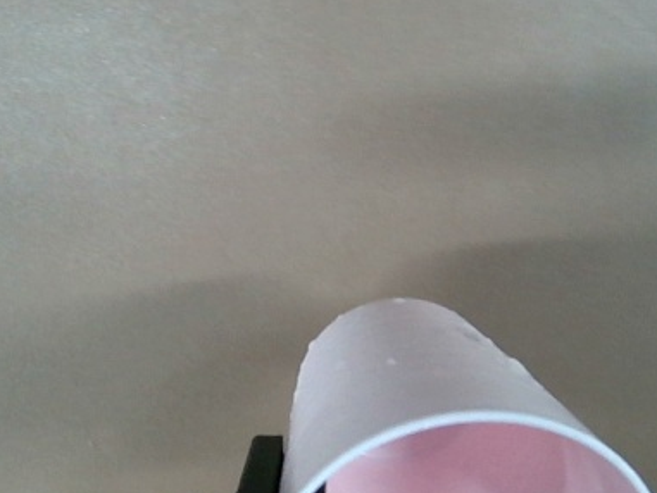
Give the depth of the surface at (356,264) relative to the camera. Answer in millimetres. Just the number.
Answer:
288
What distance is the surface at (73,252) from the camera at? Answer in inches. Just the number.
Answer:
11.3
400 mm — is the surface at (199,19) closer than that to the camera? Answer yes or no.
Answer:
yes
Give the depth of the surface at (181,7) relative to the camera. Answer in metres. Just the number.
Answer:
0.265
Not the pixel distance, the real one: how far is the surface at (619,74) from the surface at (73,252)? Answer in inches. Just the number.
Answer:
9.4
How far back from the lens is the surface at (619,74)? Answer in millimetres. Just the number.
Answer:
270
